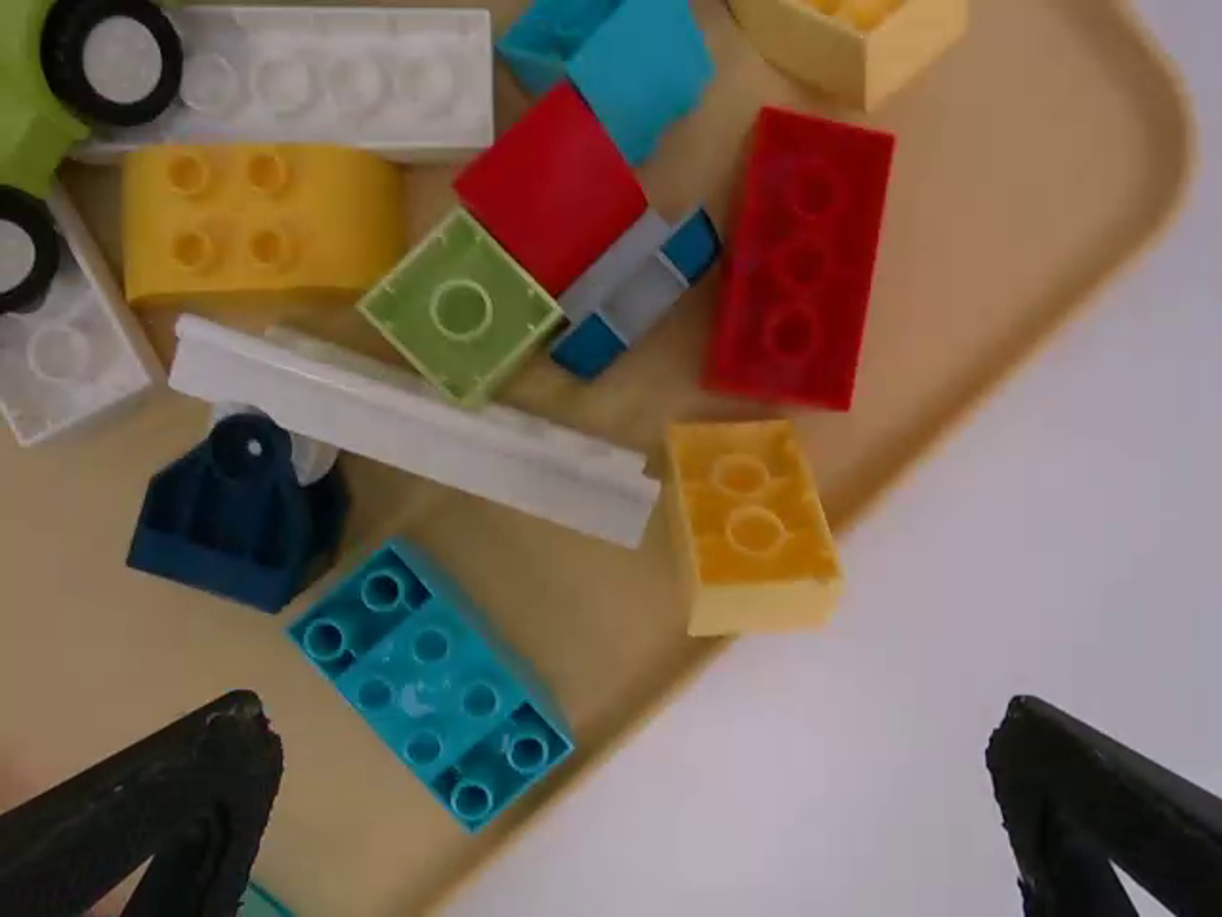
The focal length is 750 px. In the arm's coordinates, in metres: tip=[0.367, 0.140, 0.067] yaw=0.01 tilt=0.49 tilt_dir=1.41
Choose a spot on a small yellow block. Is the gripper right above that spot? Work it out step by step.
Small yellow block: at (753, 532)
Going straight down, the gripper lands at: (597, 611)
Error right in the image ≈ 0.032 m
Error up in the image ≈ 0.021 m
Image right, in the arm's axes = (cos(yaw), sin(yaw)) = (cos(0.01), sin(0.01)) = (1.000, 0.010)
Image up, in the arm's axes = (-sin(yaw), cos(yaw)) = (-0.010, 1.000)
Move = error right · image right + error up · image up = 0.032 · (1.000, 0.010) + 0.021 · (-0.010, 1.000) = (0.032, 0.021) m
Target = tip + move = (0.367, 0.140) + (0.032, 0.021) = (0.399, 0.161) m
Length of the move = √(0.032² + 0.021²) = 0.038 m
Lined up (within 0.02 m)? 0.038 ≥ 0.02, so no
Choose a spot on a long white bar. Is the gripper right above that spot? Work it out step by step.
Long white bar: at (411, 423)
Going straight down, the gripper lands at: (597, 611)
Error right in the image ≈ -0.038 m
Error up in the image ≈ 0.043 m
Image right, in the arm's axes = (cos(yaw), sin(yaw)) = (cos(0.01), sin(0.01)) = (1.000, 0.010)
Image up, in the arm's axes = (-sin(yaw), cos(yaw)) = (-0.010, 1.000)
Move = error right · image right + error up · image up = -0.038 · (1.000, 0.010) + 0.043 · (-0.010, 1.000) = (-0.038, 0.043) m
Target = tip + move = (0.367, 0.140) + (-0.038, 0.043) = (0.329, 0.183) m
Length of the move = √((-0.038)² + 0.043²) = 0.057 m
Lined up (within 0.02 m)? 0.057 ≥ 0.02, so no
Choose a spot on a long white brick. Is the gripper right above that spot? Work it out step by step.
Long white brick: at (323, 83)
Going straight down, the gripper lands at: (597, 611)
Error right in the image ≈ -0.063 m
Error up in the image ≈ 0.123 m
Image right, in the arm's axes = (cos(yaw), sin(yaw)) = (cos(0.01), sin(0.01)) = (1.000, 0.010)
Image up, in the arm's axes = (-sin(yaw), cos(yaw)) = (-0.010, 1.000)
Move = error right · image right + error up · image up = -0.063 · (1.000, 0.010) + 0.123 · (-0.010, 1.000) = (-0.064, 0.122) m
Target = tip + move = (0.367, 0.140) + (-0.064, 0.122) = (0.303, 0.262) m
Length of the move = √((-0.064)² + 0.122²) = 0.138 m
Lined up (within 0.02 m)? 0.138 ≥ 0.02, so no
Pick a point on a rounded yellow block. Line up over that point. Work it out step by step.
Rounded yellow block: at (262, 216)
Going straight down, the gripper lands at: (597, 611)
Error right in the image ≈ -0.073 m
Error up in the image ≈ 0.091 m
Image right, in the arm's axes = (cos(yaw), sin(yaw)) = (cos(0.01), sin(0.01)) = (1.000, 0.010)
Image up, in the arm's axes = (-sin(yaw), cos(yaw)) = (-0.010, 1.000)
Move = error right · image right + error up · image up = -0.073 · (1.000, 0.010) + 0.091 · (-0.010, 1.000) = (-0.074, 0.090) m
Target = tip + move = (0.367, 0.140) + (-0.074, 0.090) = (0.293, 0.230) m
Length of the move = √((-0.074)² + 0.090²) = 0.117 m
Lined up before the move (within 0.02 m)? 0.117 ≥ 0.02, so no
